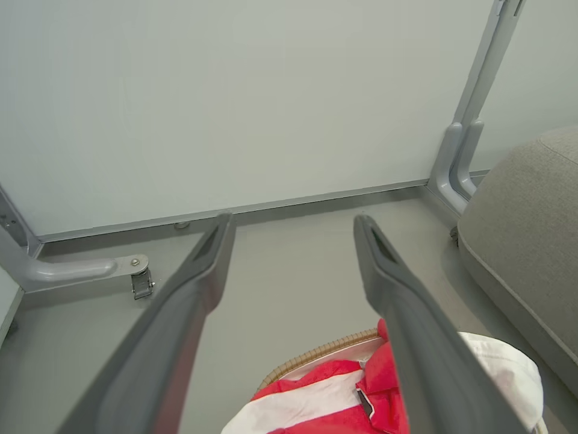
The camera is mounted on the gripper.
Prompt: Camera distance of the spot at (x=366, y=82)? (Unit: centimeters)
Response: 56.6 cm

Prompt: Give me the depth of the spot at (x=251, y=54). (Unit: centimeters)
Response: 47.9 cm

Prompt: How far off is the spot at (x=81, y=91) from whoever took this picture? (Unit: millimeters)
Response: 443 mm

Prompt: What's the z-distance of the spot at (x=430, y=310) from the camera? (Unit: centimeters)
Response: 7.0 cm

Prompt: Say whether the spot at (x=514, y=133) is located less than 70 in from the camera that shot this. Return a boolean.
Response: true

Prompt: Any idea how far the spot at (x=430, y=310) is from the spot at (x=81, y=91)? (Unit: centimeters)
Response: 56.3 cm

